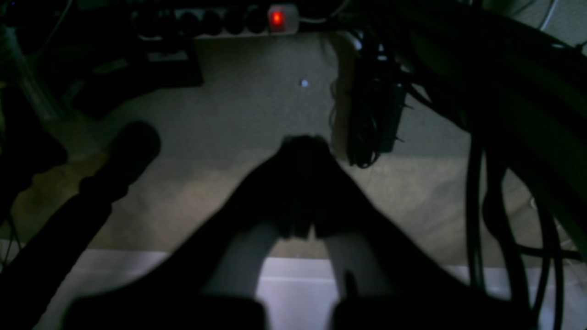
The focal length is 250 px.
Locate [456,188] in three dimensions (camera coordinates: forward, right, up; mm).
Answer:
(706, 451, -59)

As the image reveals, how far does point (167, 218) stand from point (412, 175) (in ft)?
2.561

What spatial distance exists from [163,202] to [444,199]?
0.860 metres

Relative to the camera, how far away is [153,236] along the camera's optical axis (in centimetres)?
89.9

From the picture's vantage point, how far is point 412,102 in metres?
0.558

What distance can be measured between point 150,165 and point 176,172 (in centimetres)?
7.3

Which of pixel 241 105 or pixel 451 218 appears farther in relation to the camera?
pixel 451 218

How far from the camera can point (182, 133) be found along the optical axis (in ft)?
2.055

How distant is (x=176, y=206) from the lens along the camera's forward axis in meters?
0.795

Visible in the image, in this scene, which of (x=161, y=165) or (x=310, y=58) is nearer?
(x=310, y=58)

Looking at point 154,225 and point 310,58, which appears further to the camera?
point 154,225

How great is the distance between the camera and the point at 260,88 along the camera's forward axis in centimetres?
54.6

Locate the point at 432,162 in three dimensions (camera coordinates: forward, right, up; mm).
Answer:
(657, 353, 12)

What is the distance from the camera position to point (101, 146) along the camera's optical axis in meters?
0.660

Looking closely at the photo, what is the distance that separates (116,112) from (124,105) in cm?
3.1

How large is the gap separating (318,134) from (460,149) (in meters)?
0.364

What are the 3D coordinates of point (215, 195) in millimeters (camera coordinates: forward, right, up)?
(752, -250, -86)

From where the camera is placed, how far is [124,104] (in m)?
0.583

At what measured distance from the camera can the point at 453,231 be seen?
2.664ft

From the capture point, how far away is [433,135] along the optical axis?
0.607 m

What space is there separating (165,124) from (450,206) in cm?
82.8
